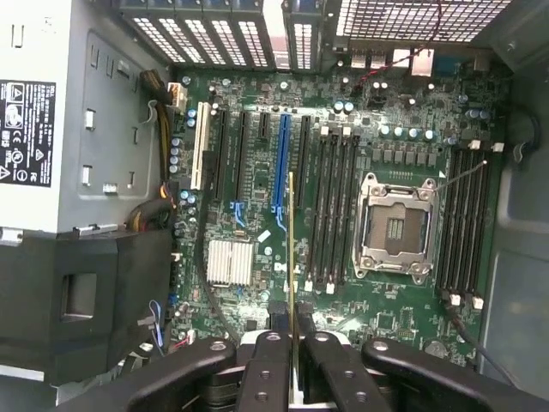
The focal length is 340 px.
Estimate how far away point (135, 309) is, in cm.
26.8
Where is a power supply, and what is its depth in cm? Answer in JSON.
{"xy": [43, 112], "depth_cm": 20.7}
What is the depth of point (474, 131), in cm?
31.6
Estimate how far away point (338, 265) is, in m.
0.331
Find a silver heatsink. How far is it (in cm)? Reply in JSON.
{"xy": [230, 263], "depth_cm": 33.9}
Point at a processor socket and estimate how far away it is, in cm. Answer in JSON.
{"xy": [395, 228], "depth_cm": 32.5}
